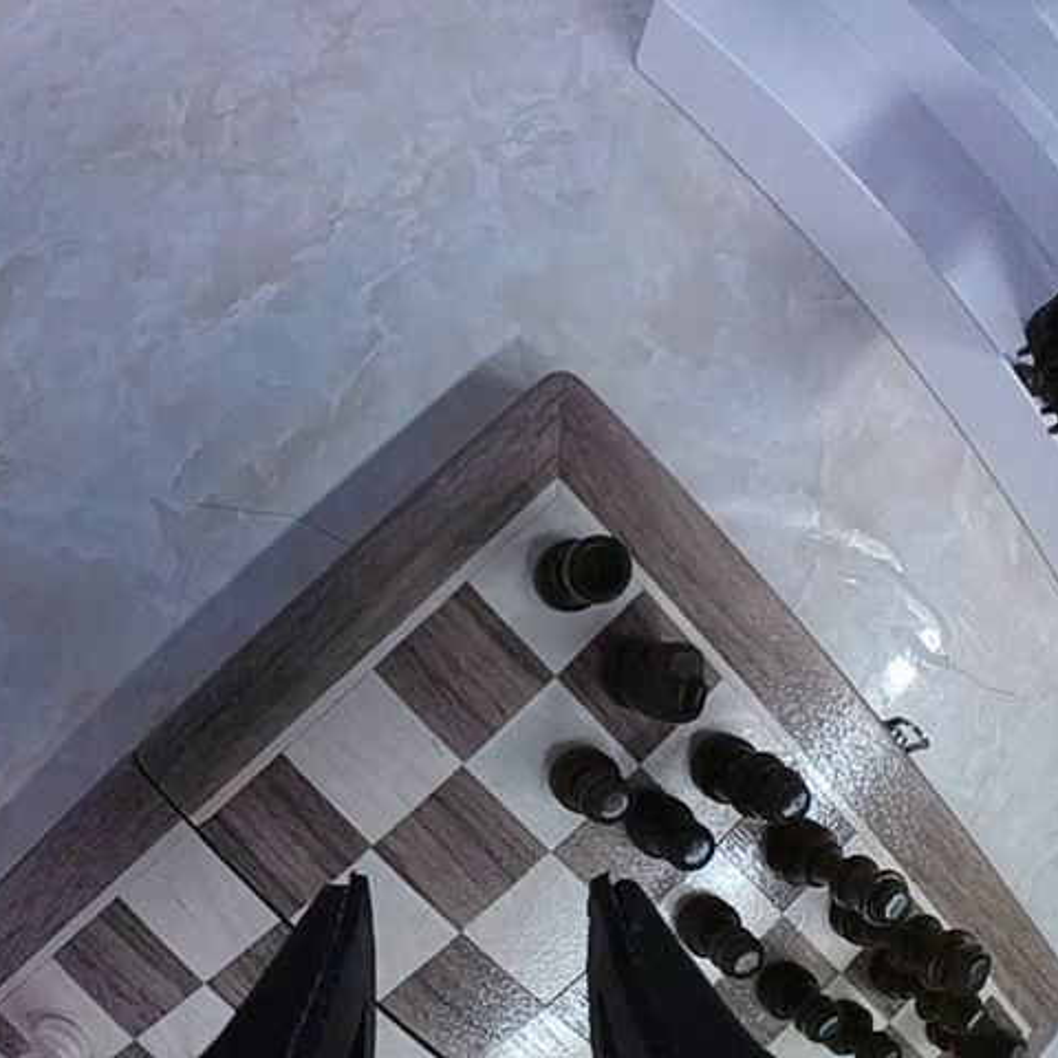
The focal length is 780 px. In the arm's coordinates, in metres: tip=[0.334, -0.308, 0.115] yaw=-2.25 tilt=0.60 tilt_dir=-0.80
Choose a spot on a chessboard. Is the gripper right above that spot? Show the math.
Chessboard: at (375, 739)
Spot straight below the gripper: (449, 798)
Offset right in the image ≈ -0.017 m
Offset up in the image ≈ 0.015 m
Image right, in the arm's axes = (cos(yaw), sin(yaw)) = (cos(-2.25), sin(-2.25)) = (-0.628, -0.778)
Image up, in the arm's axes = (-sin(yaw), cos(yaw)) = (0.778, -0.628)
Move = offset right · image right + offset up · image up = -0.017 · (-0.628, -0.778) + 0.015 · (0.778, -0.628) = (0.022, 0.004) m
Target = tip + move = (0.334, -0.308) + (0.022, 0.004) = (0.356, -0.304) m
Distance to move = √(0.022² + 0.004²) = 0.022 m
Lined up (within 0.02 m)? 0.022 ≥ 0.02, so no
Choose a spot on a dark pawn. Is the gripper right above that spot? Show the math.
Dark pawn: at (739, 776)
Spot straight below the gripper: (449, 798)
Offset right in the image ≈ 0.060 m
Offset up in the image ≈ 0.006 m
Image right, in the arm's axes = (cos(yaw), sin(yaw)) = (cos(-2.25), sin(-2.25)) = (-0.628, -0.778)
Image up, in the arm's axes = (-sin(yaw), cos(yaw)) = (0.778, -0.628)
Move = offset right · image right + offset up · image up = 0.060 · (-0.628, -0.778) + 0.006 · (0.778, -0.628) = (-0.033, -0.050) m
Target = tip + move = (0.334, -0.308) + (-0.033, -0.050) = (0.301, -0.358) m
Distance to move = √((-0.033)² + (-0.050)²) = 0.060 m
Lined up (within 0.02 m)? 0.060 ≥ 0.02, so no
